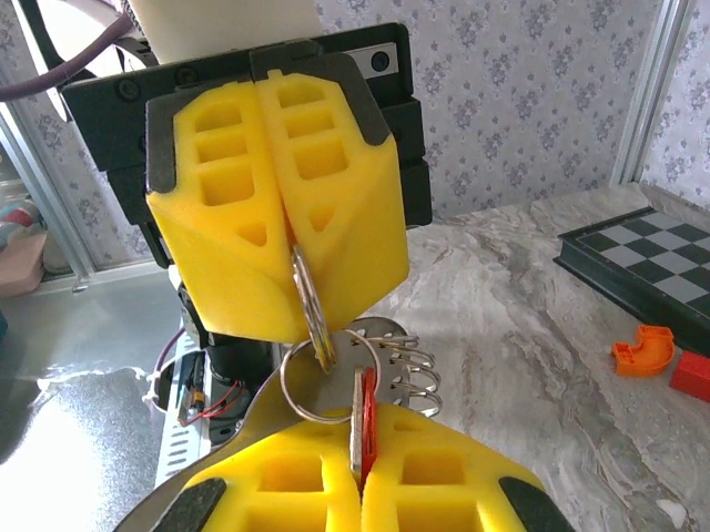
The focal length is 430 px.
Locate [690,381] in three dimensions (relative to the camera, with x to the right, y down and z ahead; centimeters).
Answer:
(32.8, 11.3, 42.1)

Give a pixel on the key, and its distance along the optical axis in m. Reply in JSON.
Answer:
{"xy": [305, 283], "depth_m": 0.072}

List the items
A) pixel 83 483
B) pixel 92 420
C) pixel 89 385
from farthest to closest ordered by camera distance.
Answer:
pixel 89 385 > pixel 92 420 > pixel 83 483

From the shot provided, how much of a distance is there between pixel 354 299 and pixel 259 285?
19mm

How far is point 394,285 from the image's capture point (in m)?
0.097

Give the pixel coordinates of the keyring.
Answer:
[369, 418]

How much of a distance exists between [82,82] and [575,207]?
0.796 m

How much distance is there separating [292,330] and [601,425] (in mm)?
438

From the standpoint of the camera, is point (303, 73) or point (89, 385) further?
point (89, 385)

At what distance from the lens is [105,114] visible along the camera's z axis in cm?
11.9

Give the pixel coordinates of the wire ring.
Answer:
(286,395)

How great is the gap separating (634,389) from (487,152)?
48.3 cm

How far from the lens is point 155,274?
695mm

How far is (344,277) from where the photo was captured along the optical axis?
7.9 centimetres

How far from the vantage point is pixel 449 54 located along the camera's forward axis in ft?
2.226

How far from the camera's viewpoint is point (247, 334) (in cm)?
8.7

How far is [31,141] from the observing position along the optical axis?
0.602 m

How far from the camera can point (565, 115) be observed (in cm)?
78.3

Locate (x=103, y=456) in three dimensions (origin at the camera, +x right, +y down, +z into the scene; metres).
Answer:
(-0.252, 0.189, 0.428)

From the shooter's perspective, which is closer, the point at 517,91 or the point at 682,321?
the point at 682,321
